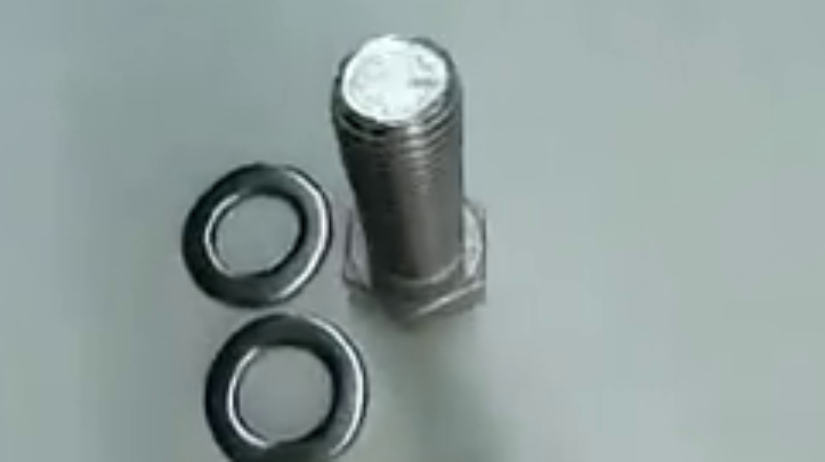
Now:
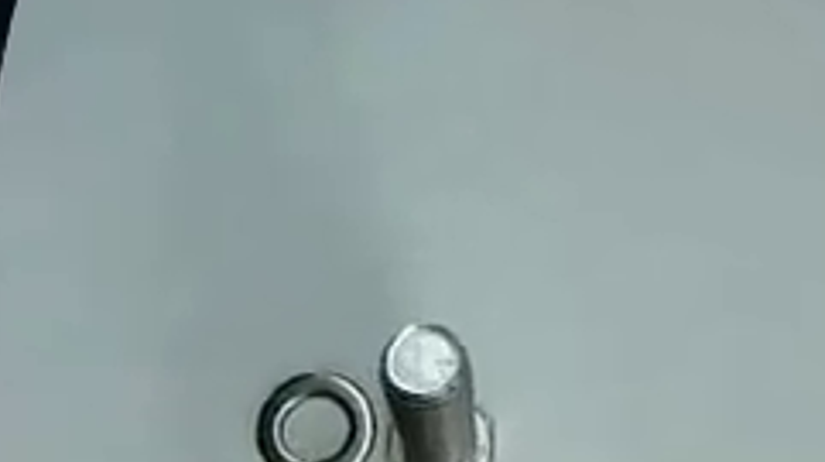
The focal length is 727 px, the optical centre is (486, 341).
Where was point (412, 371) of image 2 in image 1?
[377, 93]
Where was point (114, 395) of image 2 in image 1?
[22, 208]
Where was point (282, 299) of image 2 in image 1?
[227, 85]
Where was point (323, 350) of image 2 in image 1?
[271, 144]
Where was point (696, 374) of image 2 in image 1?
[736, 182]
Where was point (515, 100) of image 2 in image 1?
out of view
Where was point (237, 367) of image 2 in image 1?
[168, 165]
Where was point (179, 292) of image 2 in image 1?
[107, 86]
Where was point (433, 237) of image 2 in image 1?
[414, 15]
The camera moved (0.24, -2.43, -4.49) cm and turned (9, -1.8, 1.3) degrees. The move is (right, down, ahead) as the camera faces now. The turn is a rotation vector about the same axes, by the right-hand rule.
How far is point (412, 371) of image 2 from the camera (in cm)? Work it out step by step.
Match in image 1: (377, 93)
Lens distortion: too large to triangulate
Depth by eye: about 14.6 cm
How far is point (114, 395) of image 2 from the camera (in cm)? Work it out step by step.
Match in image 1: (22, 208)
Lens distortion: too large to triangulate
Depth by eye: about 21.6 cm
